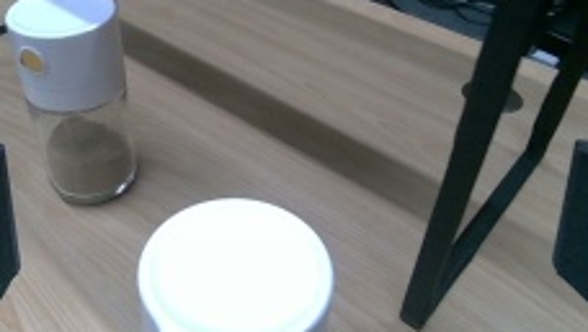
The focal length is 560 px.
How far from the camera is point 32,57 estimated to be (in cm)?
27.4

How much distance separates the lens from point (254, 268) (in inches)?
7.00

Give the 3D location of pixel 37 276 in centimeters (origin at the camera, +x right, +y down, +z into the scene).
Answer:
(-13.8, 6.0, 29.3)

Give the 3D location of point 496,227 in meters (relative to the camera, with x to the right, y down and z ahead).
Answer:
(0.120, 0.036, 0.357)

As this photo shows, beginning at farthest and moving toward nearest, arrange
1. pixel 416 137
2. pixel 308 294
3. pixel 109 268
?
pixel 416 137 → pixel 109 268 → pixel 308 294

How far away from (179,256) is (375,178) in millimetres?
224

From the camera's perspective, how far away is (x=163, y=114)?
41.6 cm

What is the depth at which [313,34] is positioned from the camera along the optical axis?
53.7 cm

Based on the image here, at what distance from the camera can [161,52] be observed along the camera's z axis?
0.49 meters

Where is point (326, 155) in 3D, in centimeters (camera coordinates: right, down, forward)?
(2.1, -0.8, 39.7)

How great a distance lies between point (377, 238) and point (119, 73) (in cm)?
17.7

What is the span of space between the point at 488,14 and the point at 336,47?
170.1 centimetres

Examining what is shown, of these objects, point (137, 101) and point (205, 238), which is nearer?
point (205, 238)

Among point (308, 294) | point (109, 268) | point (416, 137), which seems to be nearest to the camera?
point (308, 294)

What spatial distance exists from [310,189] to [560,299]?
0.15m

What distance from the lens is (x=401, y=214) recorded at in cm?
35.9

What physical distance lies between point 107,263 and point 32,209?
66 mm

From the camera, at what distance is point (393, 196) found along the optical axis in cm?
37.1

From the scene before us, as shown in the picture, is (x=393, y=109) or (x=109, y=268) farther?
(x=393, y=109)

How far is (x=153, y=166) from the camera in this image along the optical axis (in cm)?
37.1

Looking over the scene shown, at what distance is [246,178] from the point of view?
14.56 inches

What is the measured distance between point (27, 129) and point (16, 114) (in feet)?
0.08

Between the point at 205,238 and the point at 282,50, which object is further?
the point at 282,50
